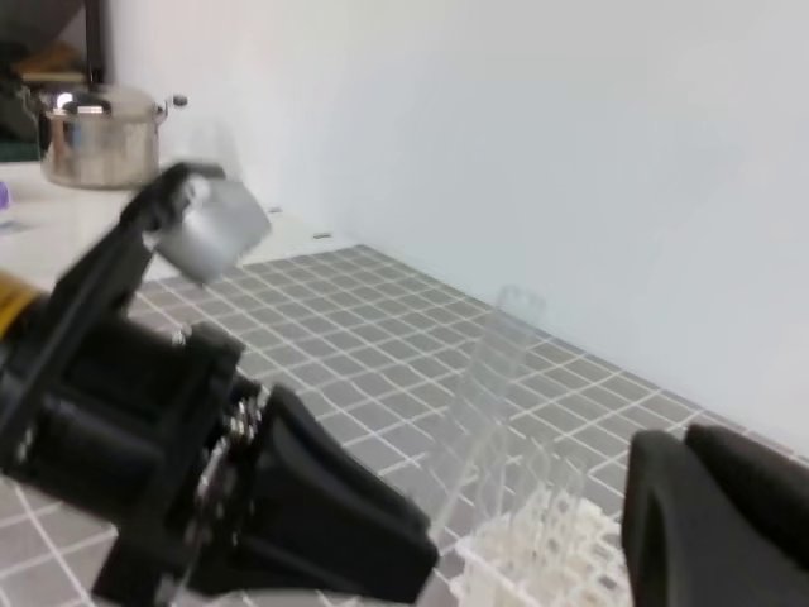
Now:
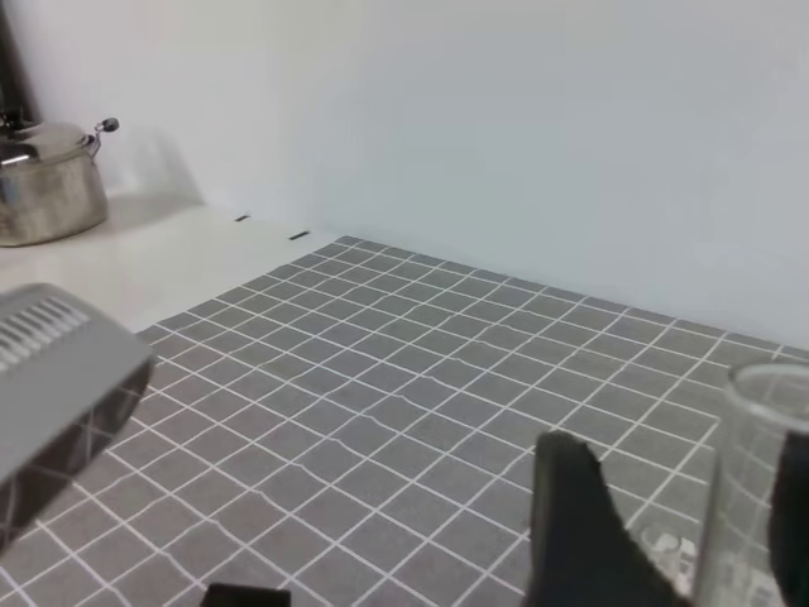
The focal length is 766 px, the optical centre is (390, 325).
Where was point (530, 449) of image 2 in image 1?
[475, 433]
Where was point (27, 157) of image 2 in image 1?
[101, 110]
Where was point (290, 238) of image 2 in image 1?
[314, 236]
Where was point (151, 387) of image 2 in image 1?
[173, 319]
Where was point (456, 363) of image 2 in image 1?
[432, 360]
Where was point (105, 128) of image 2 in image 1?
[175, 102]
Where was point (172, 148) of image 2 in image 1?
[228, 136]
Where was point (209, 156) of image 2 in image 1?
[259, 150]
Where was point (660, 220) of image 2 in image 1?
[627, 284]
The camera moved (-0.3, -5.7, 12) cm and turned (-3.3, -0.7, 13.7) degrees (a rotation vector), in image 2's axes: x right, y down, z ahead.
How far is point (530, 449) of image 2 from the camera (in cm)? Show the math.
Same point in image 1: (475, 433)
Lens distortion: small
Without the rotation = (475, 433) rotated by (3.3, 0.7, -13.7) degrees = (502, 365)
Disparity in y = 365 - 449 = -84 px
Pixels from centre = 365 - 325 = 40 px
Depth = (focal length * move down - pixels from centre * move ahead) / disparity = (766 * (-5.7) - 40 * 12) / (-84) = (-4366.2 - 480) / (-84) = -4846.2 / (-84) = 57.7 cm
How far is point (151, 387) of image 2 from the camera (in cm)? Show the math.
Same point in image 1: (173, 319)
Lens distortion: small
Without the rotation = (173, 319) rotated by (3.3, 0.7, -13.7) degrees = (182, 326)
Disparity in y = 326 - 387 = -61 px
Pixels from centre = 326 - 325 = 1 px
Depth = (focal length * move down - pixels from centre * move ahead) / disparity = (766 * (-5.7) - 1 * 12) / (-61) = (-4366.2 - 12) / (-61) = -4378.2 / (-61) = 71.8 cm
